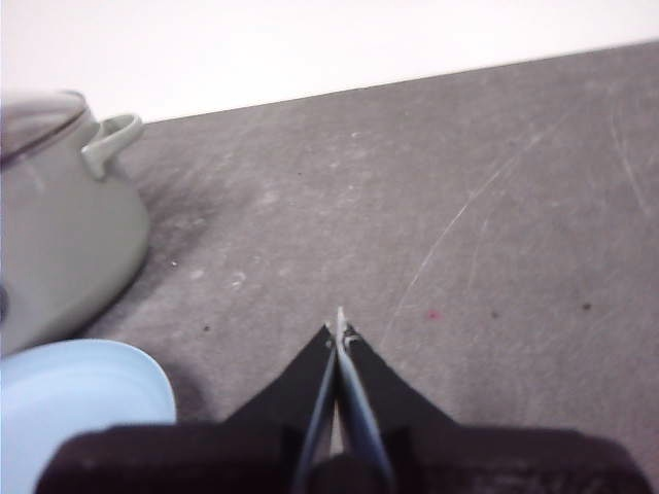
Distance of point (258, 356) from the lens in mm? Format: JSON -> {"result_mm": 298}
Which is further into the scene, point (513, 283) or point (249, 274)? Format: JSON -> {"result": "point (249, 274)"}
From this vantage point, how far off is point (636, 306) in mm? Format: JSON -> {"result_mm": 270}
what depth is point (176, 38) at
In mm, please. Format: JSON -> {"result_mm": 719}
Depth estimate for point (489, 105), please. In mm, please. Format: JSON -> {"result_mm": 570}
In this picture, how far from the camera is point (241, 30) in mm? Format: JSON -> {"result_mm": 701}
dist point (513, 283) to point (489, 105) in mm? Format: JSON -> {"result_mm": 337}
